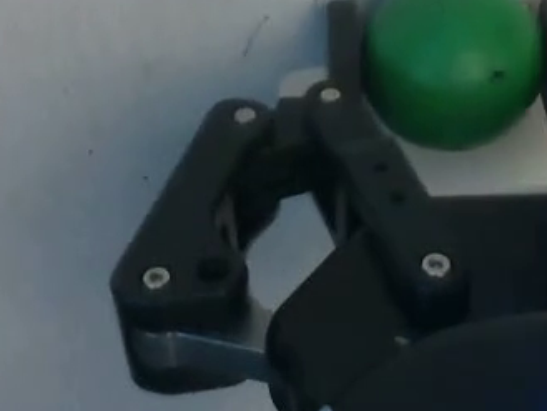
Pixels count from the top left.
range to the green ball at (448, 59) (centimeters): 22.1
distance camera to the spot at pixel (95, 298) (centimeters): 31.2
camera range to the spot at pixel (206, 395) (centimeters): 33.9
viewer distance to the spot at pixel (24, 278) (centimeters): 30.6
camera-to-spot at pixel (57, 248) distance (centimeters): 29.9
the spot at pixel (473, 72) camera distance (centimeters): 22.1
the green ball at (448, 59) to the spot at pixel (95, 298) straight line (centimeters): 14.3
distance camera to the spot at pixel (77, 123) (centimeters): 27.2
